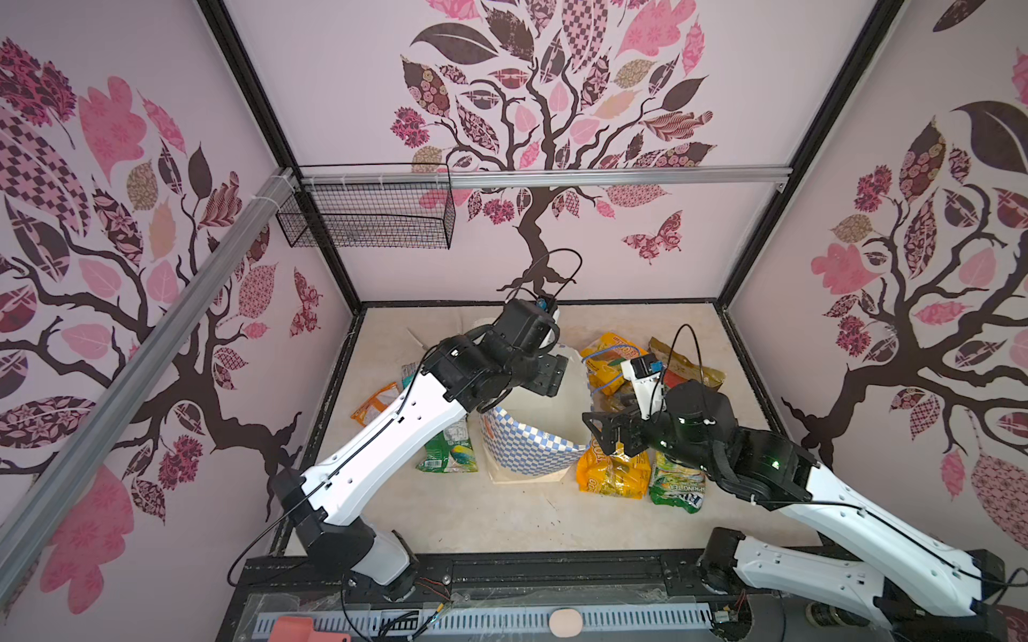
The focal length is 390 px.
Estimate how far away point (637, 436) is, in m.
0.58
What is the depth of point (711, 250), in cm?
114.3
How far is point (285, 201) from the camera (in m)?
0.86
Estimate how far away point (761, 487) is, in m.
0.44
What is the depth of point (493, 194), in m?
1.00
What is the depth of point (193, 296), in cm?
63.8
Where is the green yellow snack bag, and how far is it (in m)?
(669, 483), 0.853 m
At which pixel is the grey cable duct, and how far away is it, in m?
(264, 625), 0.721 m
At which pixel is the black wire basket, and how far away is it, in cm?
(351, 216), 124.2 cm
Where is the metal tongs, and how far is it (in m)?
(416, 339), 1.123 m
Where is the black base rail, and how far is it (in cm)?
(278, 584), 77.2 cm
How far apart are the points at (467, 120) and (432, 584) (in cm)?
96.2
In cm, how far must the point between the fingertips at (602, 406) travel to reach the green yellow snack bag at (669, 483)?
32.7
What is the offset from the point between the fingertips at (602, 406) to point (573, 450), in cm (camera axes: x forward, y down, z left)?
1.9, 8.1, 4.7
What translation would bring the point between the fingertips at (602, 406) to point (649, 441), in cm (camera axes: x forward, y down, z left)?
-10.3, 3.3, -4.7
